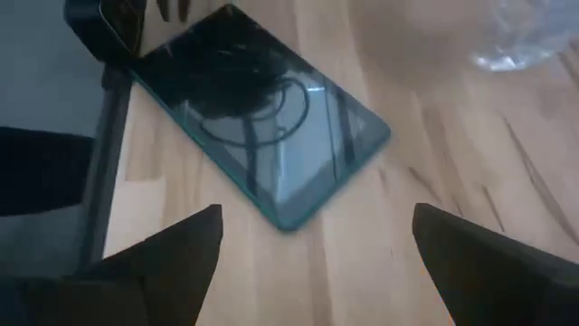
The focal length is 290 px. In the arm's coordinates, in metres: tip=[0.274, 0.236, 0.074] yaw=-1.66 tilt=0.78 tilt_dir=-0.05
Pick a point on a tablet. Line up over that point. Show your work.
Tablet: at (262, 118)
Spot straight below the gripper: (313, 247)
Offset right in the image ~ -0.036 m
Offset up in the image ~ 0.095 m
Image right, in the arm's axes = (cos(yaw), sin(yaw)) = (cos(-1.66), sin(-1.66)) = (-0.089, -0.996)
Image up, in the arm's axes = (-sin(yaw), cos(yaw)) = (0.996, -0.089)
Move = offset right * image right + offset up * image up = -0.036 * (-0.089, -0.996) + 0.095 * (0.996, -0.089) = (0.098, 0.027) m
Target = tip + move = (0.274, 0.236) + (0.098, 0.027) = (0.372, 0.263) m
Length of the move = sqrt(0.098**2 + 0.027**2) = 0.102 m
Already lined up (within 0.02 m)? 0.102 >= 0.02, so no
